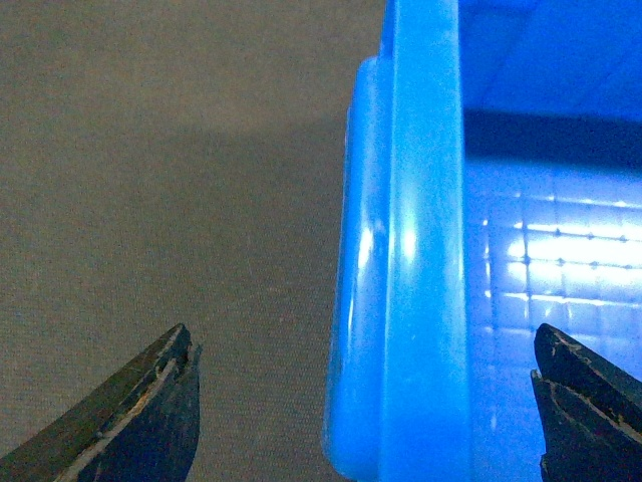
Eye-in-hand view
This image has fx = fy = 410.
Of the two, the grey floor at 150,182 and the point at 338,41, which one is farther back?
The point at 338,41
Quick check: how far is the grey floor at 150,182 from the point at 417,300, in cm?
About 23.1 centimeters
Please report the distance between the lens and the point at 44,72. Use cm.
About 29.1 centimeters
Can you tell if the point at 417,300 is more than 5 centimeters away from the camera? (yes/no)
Yes
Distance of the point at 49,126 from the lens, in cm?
About 27.5 centimeters
